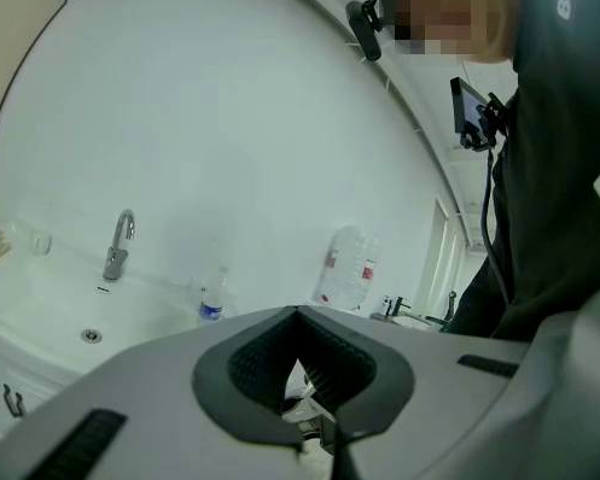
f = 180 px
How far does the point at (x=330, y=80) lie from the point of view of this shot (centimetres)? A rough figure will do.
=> about 93 centimetres
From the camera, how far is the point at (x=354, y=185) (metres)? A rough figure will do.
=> about 1.15 metres
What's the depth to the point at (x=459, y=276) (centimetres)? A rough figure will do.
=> about 363 centimetres
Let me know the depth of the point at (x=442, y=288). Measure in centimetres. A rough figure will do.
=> about 318 centimetres
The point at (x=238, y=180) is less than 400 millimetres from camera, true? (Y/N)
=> N
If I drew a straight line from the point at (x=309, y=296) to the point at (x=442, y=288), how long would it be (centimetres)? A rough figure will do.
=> about 361 centimetres
